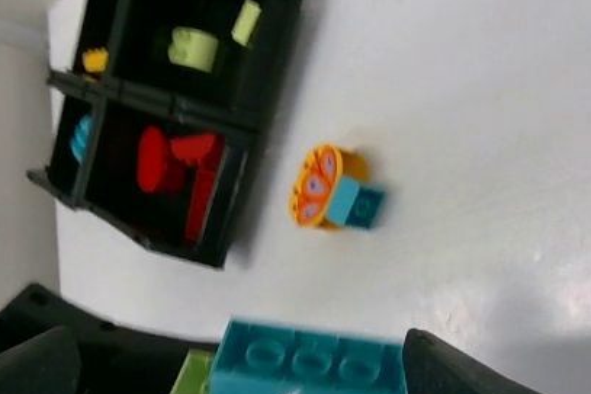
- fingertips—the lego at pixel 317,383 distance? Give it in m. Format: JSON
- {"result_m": 0.04}
